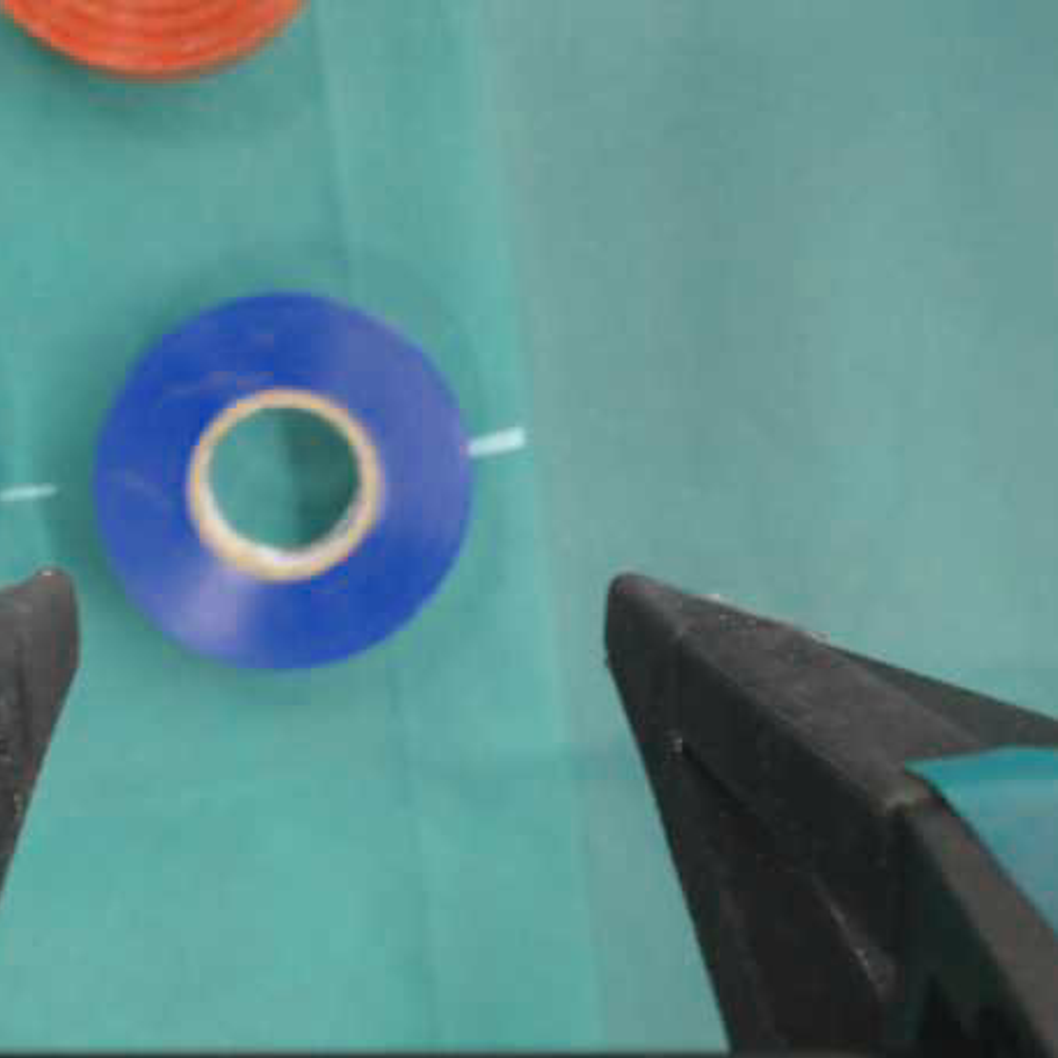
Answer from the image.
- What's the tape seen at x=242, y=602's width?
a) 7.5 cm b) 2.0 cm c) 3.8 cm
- a
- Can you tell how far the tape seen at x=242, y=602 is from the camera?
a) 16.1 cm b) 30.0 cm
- b
